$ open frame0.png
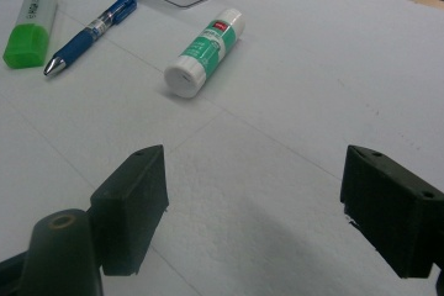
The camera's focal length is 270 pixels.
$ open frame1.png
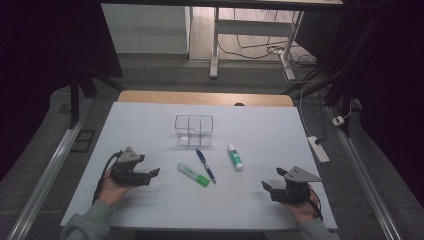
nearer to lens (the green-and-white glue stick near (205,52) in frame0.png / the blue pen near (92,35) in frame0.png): green-and-white glue stick
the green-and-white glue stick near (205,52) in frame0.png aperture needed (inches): 0.9
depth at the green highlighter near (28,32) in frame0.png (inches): 8.2
